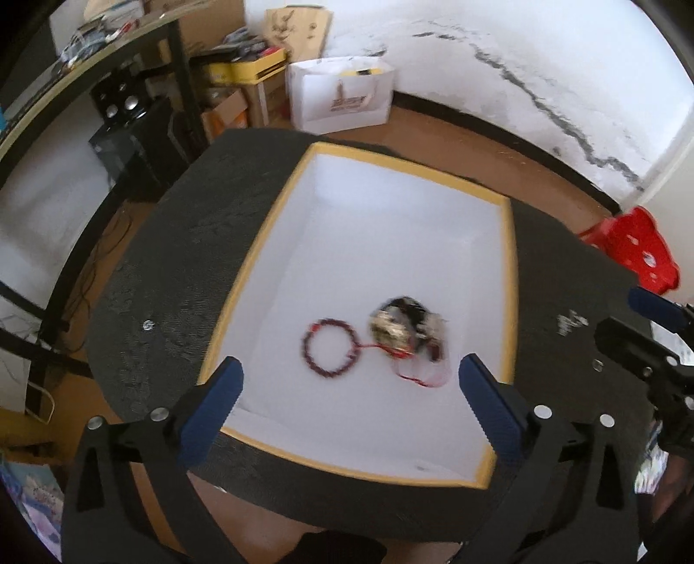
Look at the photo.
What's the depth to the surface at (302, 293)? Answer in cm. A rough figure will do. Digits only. 32
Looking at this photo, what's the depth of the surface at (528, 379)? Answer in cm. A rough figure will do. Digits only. 29
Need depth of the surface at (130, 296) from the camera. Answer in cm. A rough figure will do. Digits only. 30
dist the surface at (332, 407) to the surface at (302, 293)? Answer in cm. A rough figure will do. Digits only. 14
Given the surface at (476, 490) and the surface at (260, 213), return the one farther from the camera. surface at (260, 213)
